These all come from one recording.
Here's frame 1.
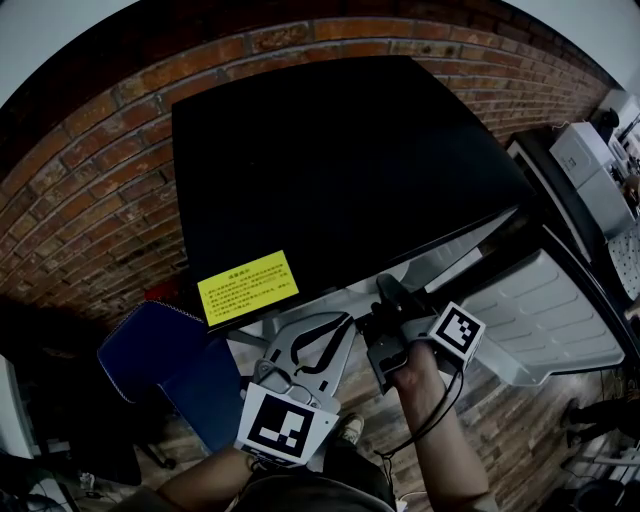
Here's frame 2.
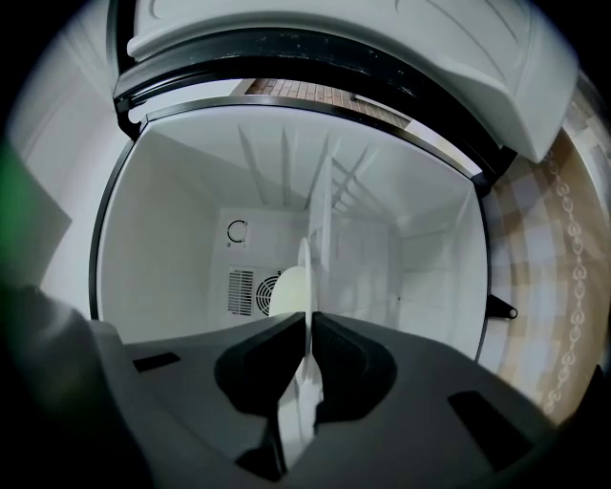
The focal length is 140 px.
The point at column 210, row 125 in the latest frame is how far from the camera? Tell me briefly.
The depth is 96 mm.

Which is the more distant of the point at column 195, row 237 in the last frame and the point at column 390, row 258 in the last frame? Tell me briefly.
It would be the point at column 390, row 258 in the last frame.

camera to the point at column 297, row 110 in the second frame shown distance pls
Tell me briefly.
I'd estimate 94 mm.

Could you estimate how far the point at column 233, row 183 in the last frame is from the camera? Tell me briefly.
It's roughly 187 mm from the lens.

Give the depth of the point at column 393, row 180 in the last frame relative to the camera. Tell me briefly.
Looks like 159 mm.

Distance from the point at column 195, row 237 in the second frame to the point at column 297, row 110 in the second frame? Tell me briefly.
I get 235 mm.

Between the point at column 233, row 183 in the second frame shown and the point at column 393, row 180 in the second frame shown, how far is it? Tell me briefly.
Estimated: 219 mm.

